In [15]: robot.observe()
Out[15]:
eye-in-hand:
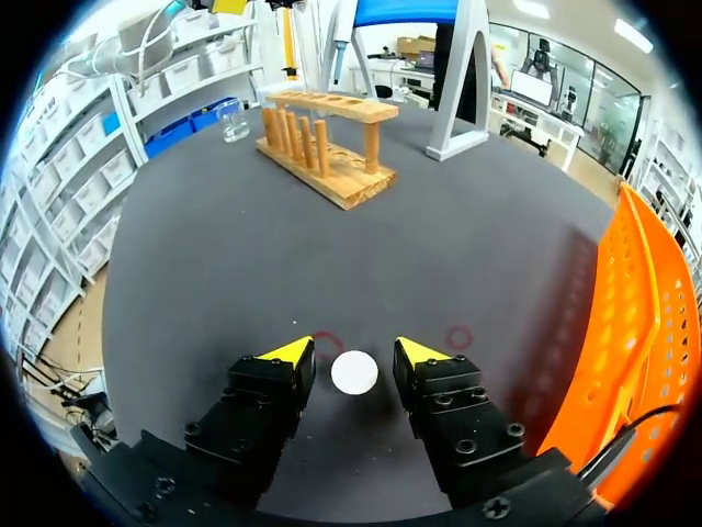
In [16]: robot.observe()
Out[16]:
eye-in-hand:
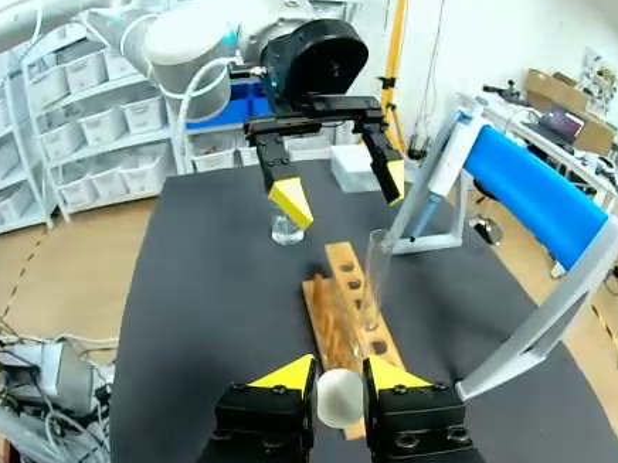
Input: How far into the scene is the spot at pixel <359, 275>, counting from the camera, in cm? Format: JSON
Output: {"value_cm": 36.4}
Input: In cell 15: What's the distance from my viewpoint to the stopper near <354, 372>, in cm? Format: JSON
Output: {"value_cm": 9.8}
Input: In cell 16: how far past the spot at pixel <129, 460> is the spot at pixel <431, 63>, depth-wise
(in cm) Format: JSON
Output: {"value_cm": 193.7}
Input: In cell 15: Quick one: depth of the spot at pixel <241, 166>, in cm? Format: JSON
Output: {"value_cm": 29.7}
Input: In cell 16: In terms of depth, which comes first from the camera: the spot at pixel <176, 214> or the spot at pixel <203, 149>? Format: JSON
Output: {"value": "spot at pixel <176, 214>"}
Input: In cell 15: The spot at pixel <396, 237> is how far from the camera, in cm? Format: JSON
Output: {"value_cm": 18.6}
